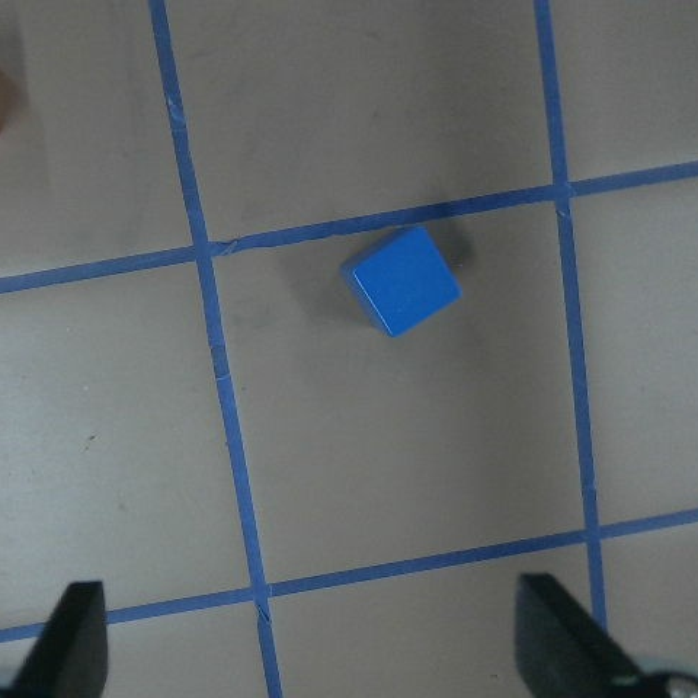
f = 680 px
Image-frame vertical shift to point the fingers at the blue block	up
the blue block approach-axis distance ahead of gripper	0.245 metres
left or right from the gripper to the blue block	right
